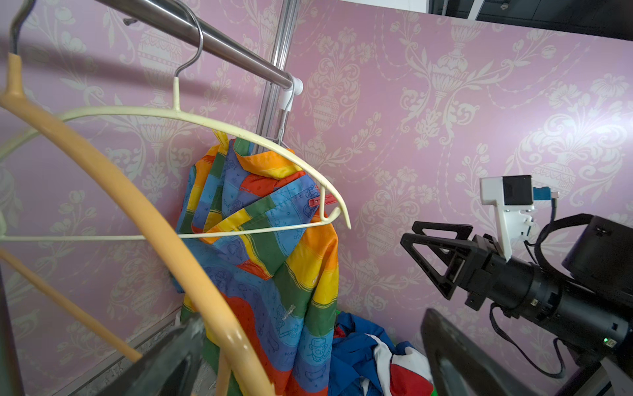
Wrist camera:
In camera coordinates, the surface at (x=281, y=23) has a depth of 642 mm.
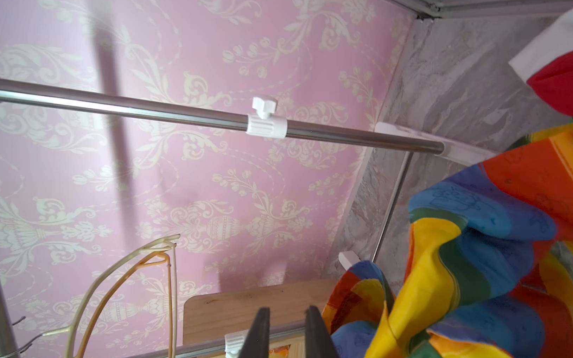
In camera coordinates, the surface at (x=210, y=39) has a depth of 462 mm.
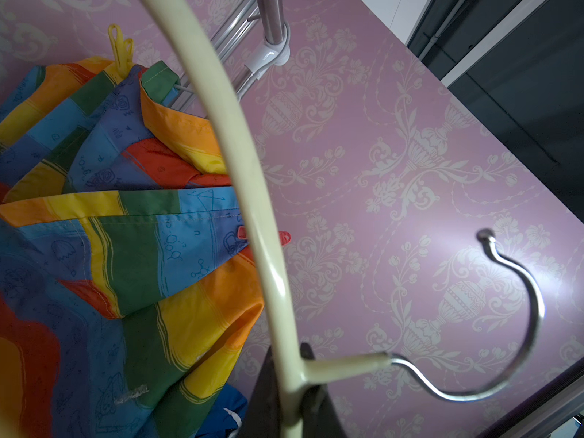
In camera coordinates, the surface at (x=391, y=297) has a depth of 561 mm.
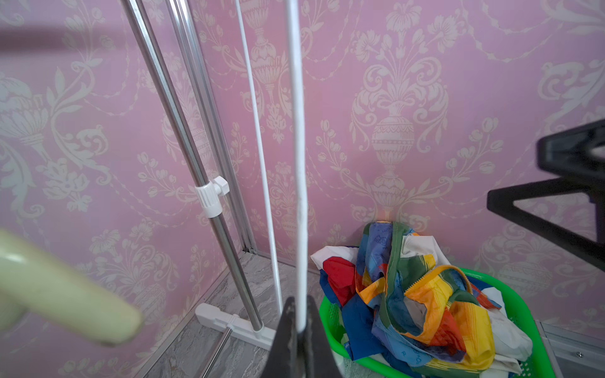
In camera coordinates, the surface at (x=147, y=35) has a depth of 230 mm.
